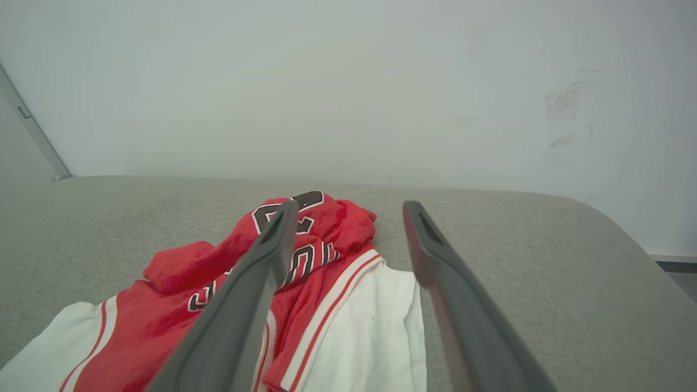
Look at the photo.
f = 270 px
between the jersey at (x=152, y=327) and the point at (x=251, y=125) which is further from camera
Answer in a sentence.
Answer: Of the jersey at (x=152, y=327) and the point at (x=251, y=125), the camera is farther from the point at (x=251, y=125).
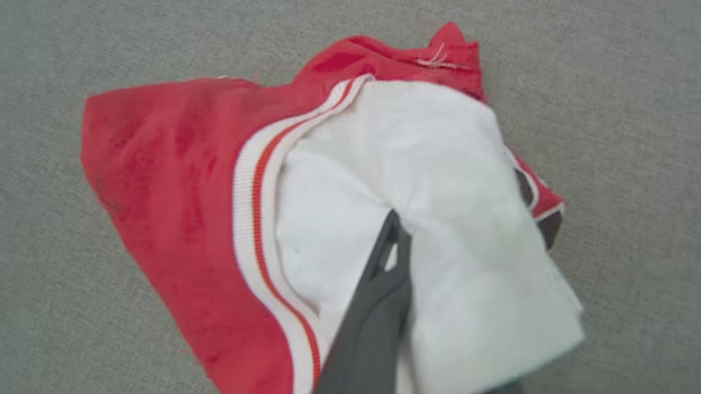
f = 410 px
between the garment at (x=173, y=175) and the point at (x=250, y=58) which is further from camera
Answer in a sentence.
Answer: Of the garment at (x=173, y=175) and the point at (x=250, y=58), the camera is farther from the point at (x=250, y=58).
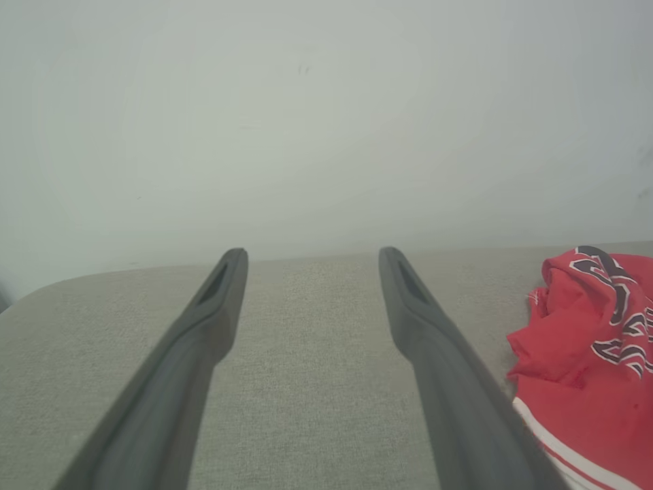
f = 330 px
between the point at (x=47, y=67) and the garment at (x=612, y=380) which is further from camera
Answer in a sentence.
Answer: Of the point at (x=47, y=67) and the garment at (x=612, y=380), the camera is farther from the point at (x=47, y=67).
